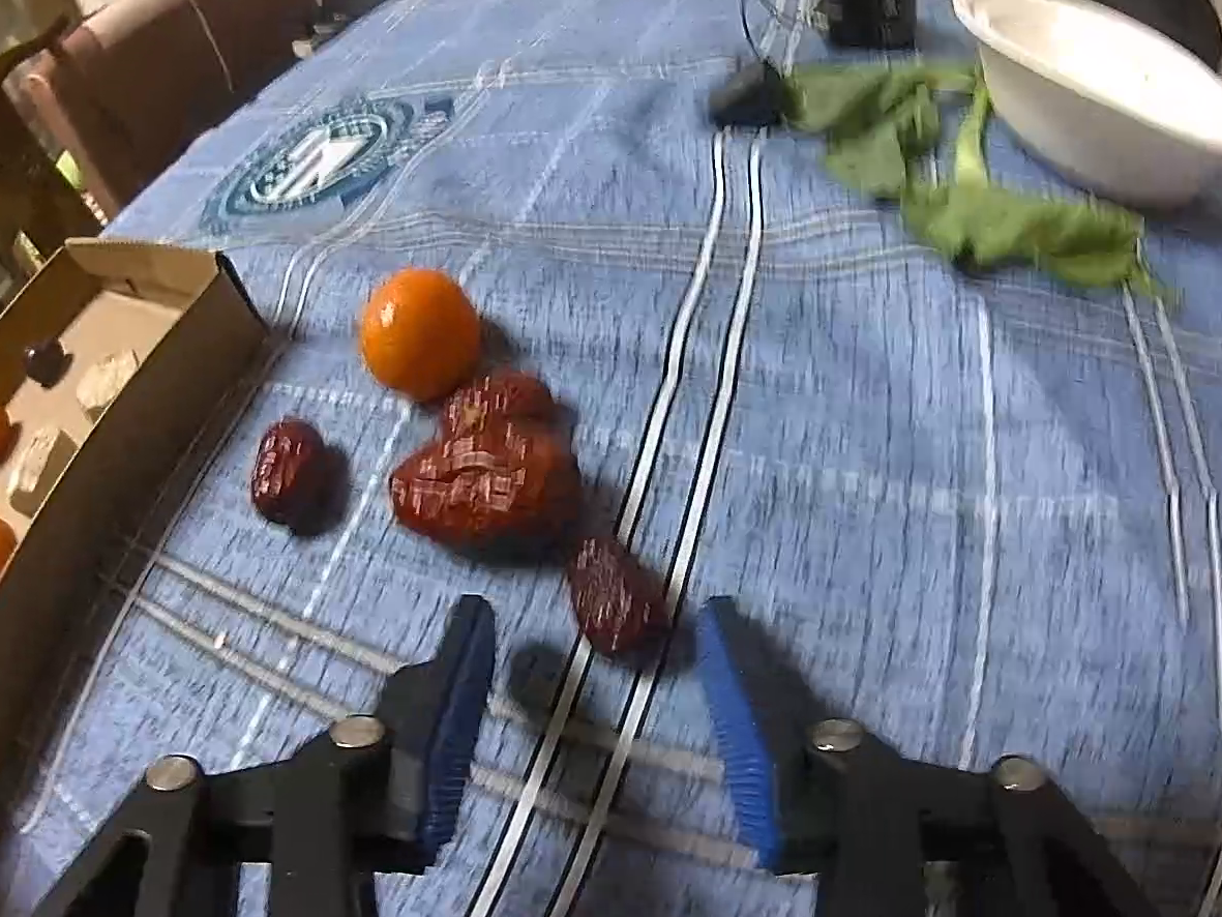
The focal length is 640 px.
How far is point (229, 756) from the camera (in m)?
0.124
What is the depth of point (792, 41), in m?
0.276
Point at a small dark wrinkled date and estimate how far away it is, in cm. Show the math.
Location: (620, 600)
Edge pixels: (601, 537), (632, 650)
Span in pixels = sqrt((632 - 601)^2 + (650 - 537)^2) = 117 px
Actual span: about 2.3 cm
Depth = focal length * actual span / span in pixels = 640 * 2.3 / 117 = 12.6 cm
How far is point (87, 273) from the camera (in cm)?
26.7
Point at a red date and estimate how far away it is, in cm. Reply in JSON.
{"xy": [493, 489], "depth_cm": 12.7}
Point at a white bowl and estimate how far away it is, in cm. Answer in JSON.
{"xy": [1050, 91], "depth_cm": 15.1}
